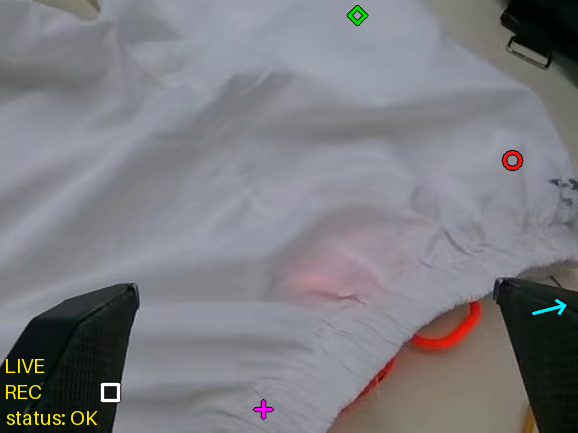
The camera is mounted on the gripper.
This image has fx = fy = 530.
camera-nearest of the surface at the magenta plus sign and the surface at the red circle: The surface at the magenta plus sign.
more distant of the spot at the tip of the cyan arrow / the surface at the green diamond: The surface at the green diamond.
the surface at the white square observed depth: 8.5 cm.
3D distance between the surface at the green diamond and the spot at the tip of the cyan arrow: 33.8 cm.
